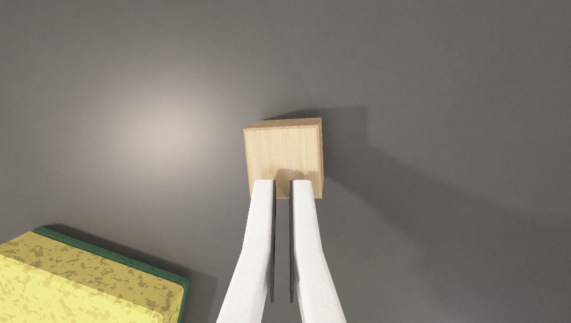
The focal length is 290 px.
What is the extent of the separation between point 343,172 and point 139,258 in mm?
144

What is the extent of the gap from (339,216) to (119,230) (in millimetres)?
141

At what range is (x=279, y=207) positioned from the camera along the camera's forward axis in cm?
16.9

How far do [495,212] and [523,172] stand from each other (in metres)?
0.023

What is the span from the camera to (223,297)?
19.0 cm

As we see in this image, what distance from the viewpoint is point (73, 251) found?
0.185 m

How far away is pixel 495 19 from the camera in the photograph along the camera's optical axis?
0.427 feet

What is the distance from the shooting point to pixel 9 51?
0.171m

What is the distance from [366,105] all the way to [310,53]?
1.51 inches

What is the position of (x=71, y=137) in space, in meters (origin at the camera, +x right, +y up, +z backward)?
(-0.130, 0.015, -0.178)

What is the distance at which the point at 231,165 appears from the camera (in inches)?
6.56

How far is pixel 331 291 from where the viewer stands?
88 millimetres

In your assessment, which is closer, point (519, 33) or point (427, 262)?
point (519, 33)

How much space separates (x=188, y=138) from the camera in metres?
0.167

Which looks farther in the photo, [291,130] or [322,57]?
[322,57]

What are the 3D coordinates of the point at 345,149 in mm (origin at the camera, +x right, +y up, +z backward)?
(32, 7, -155)

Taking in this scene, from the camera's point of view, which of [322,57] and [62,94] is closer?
[322,57]
